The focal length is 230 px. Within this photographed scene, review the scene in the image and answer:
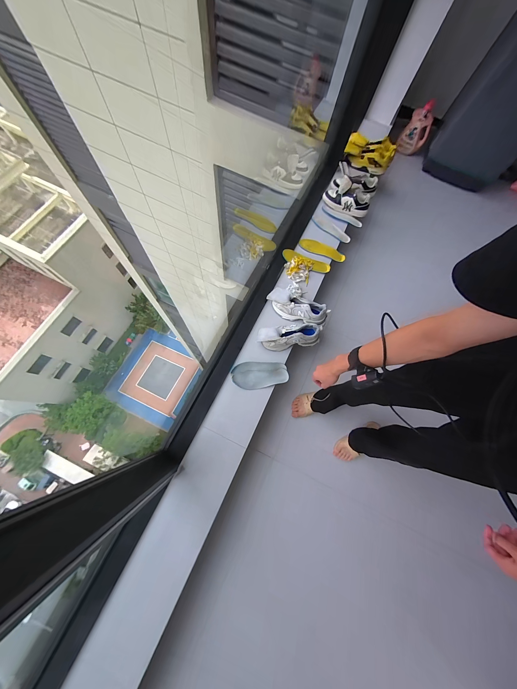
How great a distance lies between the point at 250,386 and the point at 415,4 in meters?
2.620

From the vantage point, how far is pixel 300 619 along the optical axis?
1112 mm

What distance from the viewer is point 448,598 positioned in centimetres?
121.9

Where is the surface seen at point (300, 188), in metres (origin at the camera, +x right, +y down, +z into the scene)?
(0.255, -0.951, 1.388)

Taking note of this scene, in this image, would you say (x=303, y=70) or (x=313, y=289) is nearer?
(x=313, y=289)

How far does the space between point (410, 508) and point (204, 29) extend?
3.463 metres

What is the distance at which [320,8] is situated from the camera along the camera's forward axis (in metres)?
1.369

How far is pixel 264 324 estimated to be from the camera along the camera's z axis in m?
1.144

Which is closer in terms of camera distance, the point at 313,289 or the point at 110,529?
the point at 110,529

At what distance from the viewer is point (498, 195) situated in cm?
177.8

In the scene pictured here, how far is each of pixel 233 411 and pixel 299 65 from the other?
2.390m

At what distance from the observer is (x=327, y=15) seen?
4.528 ft

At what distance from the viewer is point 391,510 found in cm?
119.5

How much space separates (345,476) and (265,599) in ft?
2.244

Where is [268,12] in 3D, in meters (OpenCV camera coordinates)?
(0.065, -2.190, 1.504)

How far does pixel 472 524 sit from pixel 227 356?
1.491 m

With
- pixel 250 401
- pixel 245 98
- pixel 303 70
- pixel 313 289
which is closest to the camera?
pixel 250 401

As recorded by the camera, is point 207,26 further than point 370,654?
Yes

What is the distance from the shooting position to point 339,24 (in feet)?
4.500

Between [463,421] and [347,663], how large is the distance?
4.561 feet

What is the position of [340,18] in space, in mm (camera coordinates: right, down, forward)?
(486, -1934, 1351)

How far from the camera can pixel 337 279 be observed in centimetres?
150.3

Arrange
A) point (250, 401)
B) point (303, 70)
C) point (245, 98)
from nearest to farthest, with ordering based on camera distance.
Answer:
point (250, 401) → point (303, 70) → point (245, 98)
